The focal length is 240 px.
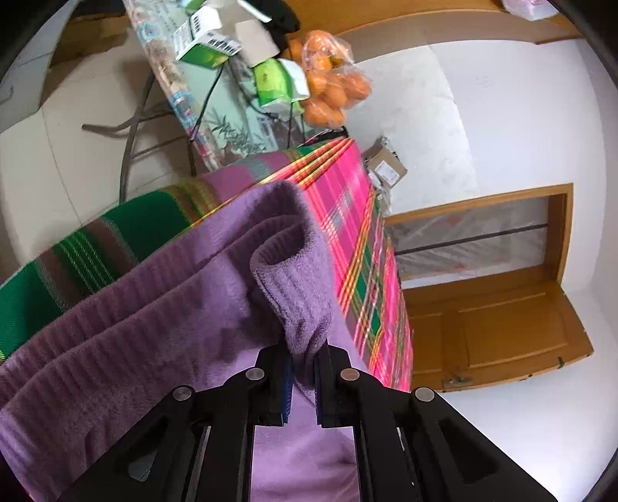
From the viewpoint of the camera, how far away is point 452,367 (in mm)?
1162

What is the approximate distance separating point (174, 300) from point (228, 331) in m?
0.034

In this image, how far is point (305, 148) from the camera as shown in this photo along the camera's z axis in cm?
25.2

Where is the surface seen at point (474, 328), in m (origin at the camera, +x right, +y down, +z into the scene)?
(1.149, 0.436, 1.314)

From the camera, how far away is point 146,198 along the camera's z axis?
0.314 ft

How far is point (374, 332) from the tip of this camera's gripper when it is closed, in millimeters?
257

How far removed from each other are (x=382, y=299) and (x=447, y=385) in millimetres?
1129

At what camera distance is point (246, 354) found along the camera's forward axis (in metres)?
0.117

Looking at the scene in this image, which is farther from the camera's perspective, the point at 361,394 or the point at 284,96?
the point at 284,96

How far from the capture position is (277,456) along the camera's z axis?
4.56 inches

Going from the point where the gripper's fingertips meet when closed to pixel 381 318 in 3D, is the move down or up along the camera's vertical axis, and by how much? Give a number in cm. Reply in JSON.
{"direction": "down", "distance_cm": 5.8}

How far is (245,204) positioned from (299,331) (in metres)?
0.082

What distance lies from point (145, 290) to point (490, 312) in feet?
6.256

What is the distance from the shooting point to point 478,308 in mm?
1435

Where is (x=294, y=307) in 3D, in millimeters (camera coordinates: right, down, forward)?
(-6, 18, 104)

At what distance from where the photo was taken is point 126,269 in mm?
79

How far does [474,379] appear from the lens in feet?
3.301

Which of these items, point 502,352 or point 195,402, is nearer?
point 195,402

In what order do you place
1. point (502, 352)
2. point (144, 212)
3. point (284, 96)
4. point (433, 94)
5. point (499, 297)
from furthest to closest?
1. point (499, 297)
2. point (502, 352)
3. point (433, 94)
4. point (284, 96)
5. point (144, 212)

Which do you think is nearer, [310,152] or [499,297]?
[310,152]

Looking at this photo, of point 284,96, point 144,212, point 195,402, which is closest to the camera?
point 195,402

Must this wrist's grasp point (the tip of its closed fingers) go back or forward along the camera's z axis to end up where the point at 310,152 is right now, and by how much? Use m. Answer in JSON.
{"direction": "forward", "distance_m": 0.122}

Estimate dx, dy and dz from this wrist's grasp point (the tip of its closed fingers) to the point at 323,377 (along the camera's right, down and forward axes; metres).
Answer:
(0.006, 0.006, -0.050)

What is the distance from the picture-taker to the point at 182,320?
0.287ft

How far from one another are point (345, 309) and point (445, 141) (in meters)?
1.291

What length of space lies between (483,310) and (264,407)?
6.208 feet

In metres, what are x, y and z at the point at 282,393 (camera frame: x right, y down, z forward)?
(-0.009, 0.044, 0.073)
